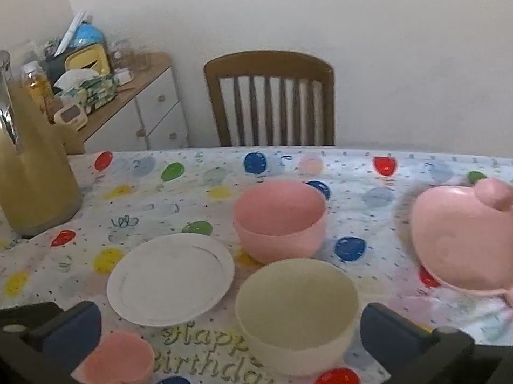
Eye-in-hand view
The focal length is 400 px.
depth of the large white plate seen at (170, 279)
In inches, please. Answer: 18.6 in
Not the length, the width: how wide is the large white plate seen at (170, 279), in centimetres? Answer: 15.8 cm
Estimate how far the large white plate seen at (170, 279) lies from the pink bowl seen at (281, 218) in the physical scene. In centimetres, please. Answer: 16.0 cm
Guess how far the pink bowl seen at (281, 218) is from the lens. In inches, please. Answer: 20.1 in
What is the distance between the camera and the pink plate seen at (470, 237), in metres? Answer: 0.447 m
